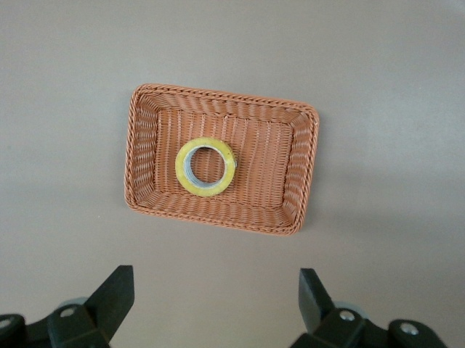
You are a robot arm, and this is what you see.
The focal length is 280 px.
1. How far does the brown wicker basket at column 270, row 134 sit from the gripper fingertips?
0.434 metres
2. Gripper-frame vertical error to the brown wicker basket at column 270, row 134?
up: 0.112 metres
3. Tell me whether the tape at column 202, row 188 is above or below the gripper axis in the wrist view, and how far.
up: 0.006 metres
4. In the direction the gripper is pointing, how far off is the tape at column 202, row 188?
0.387 metres
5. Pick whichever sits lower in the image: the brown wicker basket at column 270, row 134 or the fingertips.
the fingertips
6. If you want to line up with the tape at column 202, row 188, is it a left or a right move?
left
